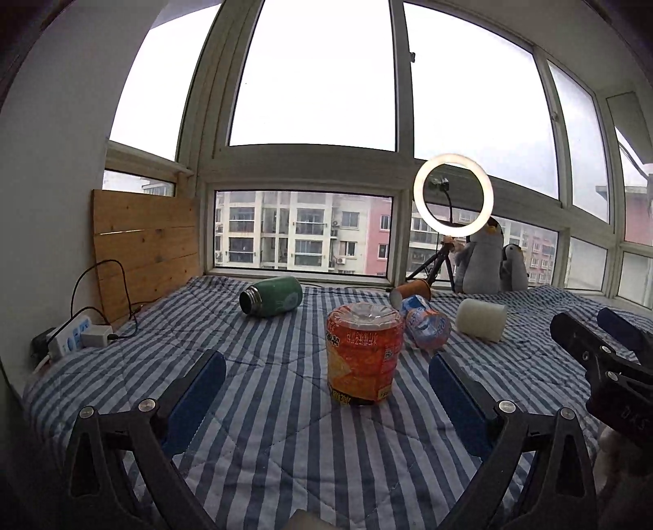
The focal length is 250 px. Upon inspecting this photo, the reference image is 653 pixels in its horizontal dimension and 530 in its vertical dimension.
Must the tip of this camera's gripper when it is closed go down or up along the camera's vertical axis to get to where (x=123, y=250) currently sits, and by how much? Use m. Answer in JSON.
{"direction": "up", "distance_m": 0.096}

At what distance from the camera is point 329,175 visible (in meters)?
0.769

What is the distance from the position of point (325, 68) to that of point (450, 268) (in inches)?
34.13

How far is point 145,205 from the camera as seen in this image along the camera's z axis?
490mm

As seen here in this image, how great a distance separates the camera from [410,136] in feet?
2.430

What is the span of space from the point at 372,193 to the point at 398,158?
0.154m

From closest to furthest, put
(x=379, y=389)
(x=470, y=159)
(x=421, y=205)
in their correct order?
(x=379, y=389) → (x=470, y=159) → (x=421, y=205)

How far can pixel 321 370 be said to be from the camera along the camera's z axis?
323 mm

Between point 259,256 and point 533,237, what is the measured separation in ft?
3.919

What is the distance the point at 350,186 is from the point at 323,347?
1.901 ft

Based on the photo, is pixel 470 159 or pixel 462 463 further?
pixel 470 159

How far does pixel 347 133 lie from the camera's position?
0.764 meters

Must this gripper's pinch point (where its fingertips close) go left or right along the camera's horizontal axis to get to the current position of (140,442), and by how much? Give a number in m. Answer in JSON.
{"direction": "left", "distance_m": 0.052}

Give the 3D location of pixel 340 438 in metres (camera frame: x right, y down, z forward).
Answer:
(0.013, 0.152, 0.202)

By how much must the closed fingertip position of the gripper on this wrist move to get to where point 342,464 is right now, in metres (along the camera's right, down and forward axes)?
(0.013, 0.124, 0.040)

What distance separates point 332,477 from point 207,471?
103mm

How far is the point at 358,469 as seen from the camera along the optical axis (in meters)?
0.166

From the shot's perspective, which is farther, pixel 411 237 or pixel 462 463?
pixel 411 237

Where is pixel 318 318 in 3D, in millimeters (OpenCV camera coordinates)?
(-16, 84, 511)

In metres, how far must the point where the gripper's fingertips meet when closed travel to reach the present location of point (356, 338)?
0.113

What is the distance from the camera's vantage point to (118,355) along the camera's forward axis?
0.265 metres

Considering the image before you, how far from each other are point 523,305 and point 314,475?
810 millimetres

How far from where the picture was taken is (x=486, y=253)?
74.6 centimetres

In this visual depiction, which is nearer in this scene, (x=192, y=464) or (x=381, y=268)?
(x=192, y=464)

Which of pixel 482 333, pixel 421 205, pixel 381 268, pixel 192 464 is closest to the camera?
pixel 192 464

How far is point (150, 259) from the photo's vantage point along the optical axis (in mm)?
529

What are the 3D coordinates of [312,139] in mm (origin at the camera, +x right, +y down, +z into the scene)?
(-51, -473, 769)
